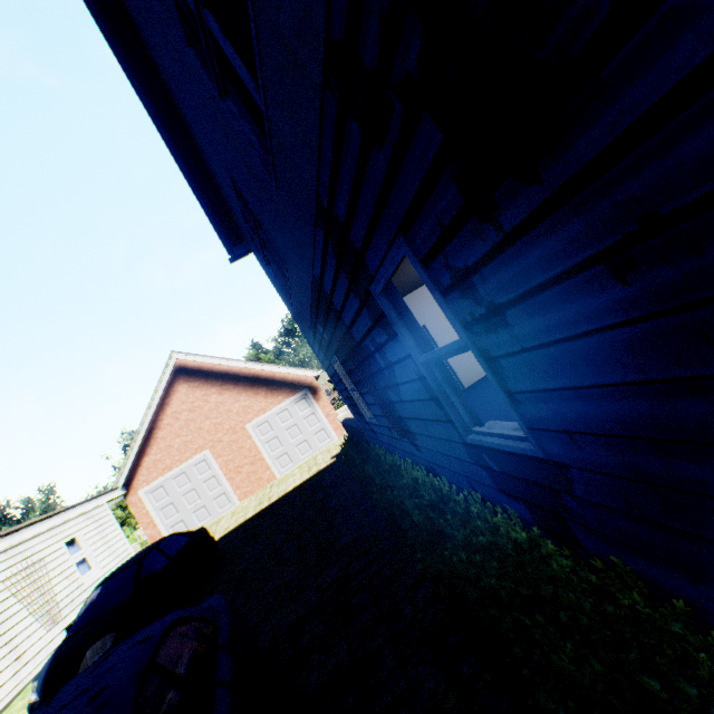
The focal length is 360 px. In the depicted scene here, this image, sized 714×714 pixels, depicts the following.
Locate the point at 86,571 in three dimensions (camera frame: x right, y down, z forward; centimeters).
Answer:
(-919, 729, 1212)

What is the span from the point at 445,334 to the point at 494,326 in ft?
29.4

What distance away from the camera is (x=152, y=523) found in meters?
16.3

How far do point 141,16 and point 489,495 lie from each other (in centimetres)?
860

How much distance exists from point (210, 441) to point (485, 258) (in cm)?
1790

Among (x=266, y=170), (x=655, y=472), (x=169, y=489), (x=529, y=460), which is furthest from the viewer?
(x=169, y=489)

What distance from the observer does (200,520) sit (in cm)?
1667

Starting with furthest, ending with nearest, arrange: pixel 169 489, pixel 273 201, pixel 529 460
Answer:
pixel 169 489 > pixel 273 201 > pixel 529 460

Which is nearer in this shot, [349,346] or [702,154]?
[702,154]

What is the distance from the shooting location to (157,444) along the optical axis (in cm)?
1683

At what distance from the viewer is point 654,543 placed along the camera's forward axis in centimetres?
167

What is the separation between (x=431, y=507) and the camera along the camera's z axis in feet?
13.3

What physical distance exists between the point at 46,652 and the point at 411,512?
11244 mm

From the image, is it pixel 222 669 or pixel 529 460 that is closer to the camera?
pixel 529 460

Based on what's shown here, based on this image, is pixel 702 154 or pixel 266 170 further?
pixel 266 170

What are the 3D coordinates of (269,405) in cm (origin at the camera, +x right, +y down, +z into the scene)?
(-437, 242, 1780)

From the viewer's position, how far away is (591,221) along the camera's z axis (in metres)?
1.11

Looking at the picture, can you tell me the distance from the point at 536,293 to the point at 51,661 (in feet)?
33.7

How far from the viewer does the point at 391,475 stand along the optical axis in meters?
5.95

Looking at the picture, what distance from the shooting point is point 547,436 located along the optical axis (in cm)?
198

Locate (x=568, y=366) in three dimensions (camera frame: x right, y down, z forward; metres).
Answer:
(0.91, 0.04, 1.54)

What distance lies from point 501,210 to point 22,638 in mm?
13821

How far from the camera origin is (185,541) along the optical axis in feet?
32.0
